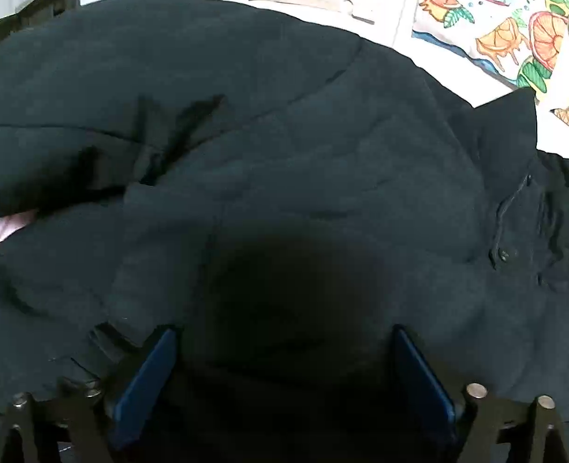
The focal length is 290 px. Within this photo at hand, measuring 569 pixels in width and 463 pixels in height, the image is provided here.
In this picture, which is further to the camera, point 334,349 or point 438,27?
point 438,27

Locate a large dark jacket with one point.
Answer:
[280, 160]

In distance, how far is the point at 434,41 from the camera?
1.169 ft

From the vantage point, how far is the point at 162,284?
115 millimetres

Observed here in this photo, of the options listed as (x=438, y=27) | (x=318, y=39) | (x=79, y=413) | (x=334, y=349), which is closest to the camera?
(x=79, y=413)

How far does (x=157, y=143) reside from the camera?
0.154 m

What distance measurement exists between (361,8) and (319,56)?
335mm

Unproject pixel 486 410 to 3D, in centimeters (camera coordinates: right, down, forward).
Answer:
(5.6, 4.7, 5.4)

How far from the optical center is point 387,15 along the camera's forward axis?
1.191ft

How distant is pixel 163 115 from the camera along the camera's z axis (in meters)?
0.156

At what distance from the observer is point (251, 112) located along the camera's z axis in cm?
16.6

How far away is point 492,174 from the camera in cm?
21.2

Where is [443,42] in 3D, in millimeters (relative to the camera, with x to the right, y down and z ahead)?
(256, -310, 349)

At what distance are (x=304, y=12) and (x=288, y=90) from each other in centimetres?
39.5

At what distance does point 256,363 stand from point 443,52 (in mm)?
508

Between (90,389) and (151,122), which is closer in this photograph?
(90,389)

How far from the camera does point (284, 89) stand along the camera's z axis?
0.565ft

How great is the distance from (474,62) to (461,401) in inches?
19.75
